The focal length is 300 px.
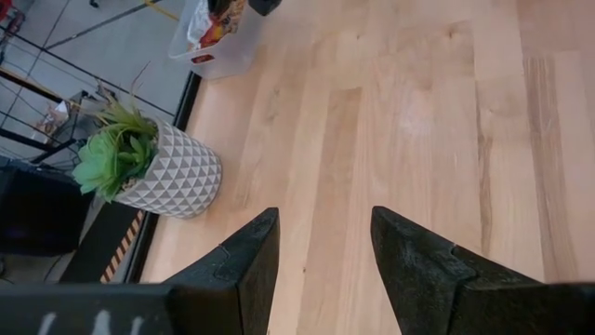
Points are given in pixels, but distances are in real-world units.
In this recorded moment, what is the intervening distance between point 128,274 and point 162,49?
2566 millimetres

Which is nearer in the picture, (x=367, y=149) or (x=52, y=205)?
(x=367, y=149)

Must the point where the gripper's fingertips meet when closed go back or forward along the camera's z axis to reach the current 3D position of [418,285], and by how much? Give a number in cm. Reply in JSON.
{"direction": "back", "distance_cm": 3.7}

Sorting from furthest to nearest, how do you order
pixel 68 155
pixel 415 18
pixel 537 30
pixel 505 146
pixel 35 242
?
pixel 68 155 > pixel 35 242 > pixel 415 18 > pixel 537 30 > pixel 505 146

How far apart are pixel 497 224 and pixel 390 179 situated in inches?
4.61

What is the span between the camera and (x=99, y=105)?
270.8 centimetres

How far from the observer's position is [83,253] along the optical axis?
6.730 ft

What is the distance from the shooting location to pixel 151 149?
0.39 m

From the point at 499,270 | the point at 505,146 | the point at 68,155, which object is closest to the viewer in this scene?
the point at 499,270

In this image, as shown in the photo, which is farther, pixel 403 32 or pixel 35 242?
pixel 35 242

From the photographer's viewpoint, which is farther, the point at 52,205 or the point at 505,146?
the point at 52,205

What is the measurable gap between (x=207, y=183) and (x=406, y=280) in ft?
1.36

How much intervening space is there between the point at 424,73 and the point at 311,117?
0.16 m

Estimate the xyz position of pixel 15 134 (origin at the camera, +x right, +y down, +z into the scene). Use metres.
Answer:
(-2.236, -0.283, 2.344)

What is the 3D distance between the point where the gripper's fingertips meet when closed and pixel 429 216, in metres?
0.25

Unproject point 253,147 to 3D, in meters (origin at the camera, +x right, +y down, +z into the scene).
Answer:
(-0.074, -0.037, 0.482)

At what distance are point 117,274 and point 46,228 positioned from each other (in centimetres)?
67.0

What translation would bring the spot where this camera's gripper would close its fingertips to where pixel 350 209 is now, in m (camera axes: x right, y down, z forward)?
(0.052, 0.029, 0.258)

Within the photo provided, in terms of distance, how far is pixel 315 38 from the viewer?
506mm

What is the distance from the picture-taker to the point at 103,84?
9.341ft

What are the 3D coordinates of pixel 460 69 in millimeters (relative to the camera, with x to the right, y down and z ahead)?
(198, -124, 367)

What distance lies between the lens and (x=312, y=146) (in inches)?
16.87

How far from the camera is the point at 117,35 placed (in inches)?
123.19

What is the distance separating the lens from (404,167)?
356 millimetres

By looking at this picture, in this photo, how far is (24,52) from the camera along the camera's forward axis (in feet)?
14.24

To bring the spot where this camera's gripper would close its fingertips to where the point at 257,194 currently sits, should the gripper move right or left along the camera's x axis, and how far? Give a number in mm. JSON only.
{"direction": "left", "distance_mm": 73}

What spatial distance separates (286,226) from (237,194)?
0.350 ft
